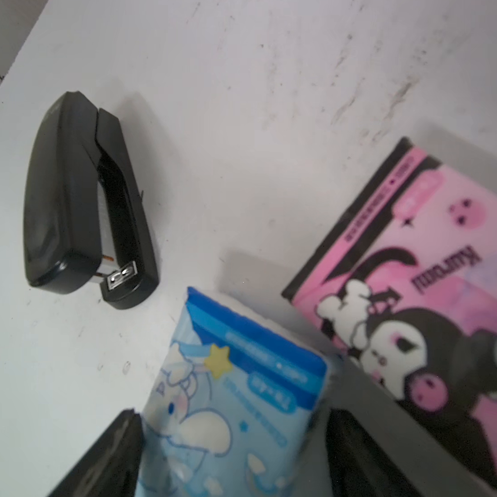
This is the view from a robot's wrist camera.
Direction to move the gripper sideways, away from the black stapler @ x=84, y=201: right.
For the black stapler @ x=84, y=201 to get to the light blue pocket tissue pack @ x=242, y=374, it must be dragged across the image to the right.
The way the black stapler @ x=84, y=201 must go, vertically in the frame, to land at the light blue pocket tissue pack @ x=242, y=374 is down.
